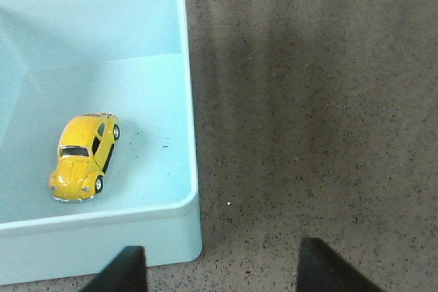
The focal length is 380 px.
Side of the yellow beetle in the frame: left.
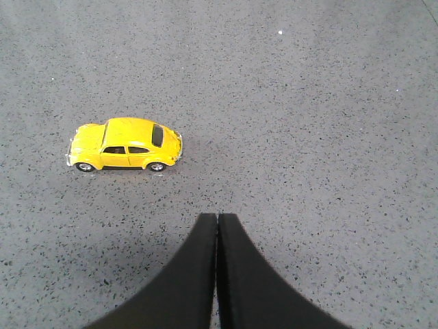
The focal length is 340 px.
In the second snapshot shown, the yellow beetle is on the left.
